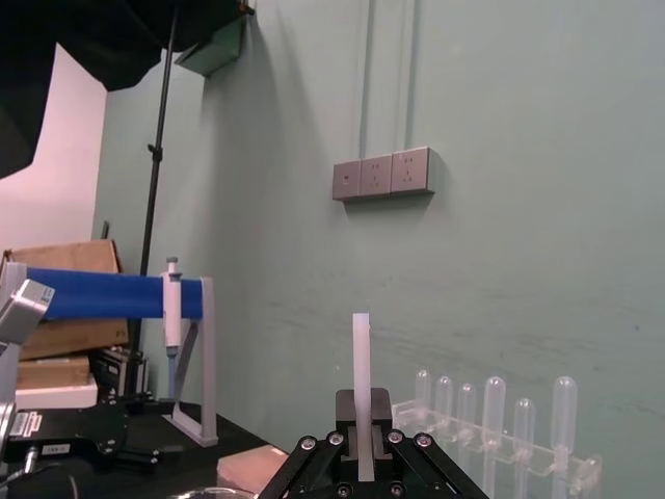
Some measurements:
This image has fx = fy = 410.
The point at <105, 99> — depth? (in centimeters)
Along the camera's viewing axis, the point at <105, 99> is 254.8 centimeters out.
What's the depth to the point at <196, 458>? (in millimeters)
The point at <196, 458> is at a depth of 619 millimeters.
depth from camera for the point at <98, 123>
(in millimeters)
The point at <98, 123> lies at roughly 2518 millimeters from the camera.
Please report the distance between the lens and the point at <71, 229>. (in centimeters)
The point at <71, 229> has a depth from the camera of 243.0 centimeters.
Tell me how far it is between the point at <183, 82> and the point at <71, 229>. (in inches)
The segment joining the point at <183, 82> and the point at <71, 229> has a length of 51.0 inches.
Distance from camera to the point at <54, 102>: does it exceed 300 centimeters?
No.
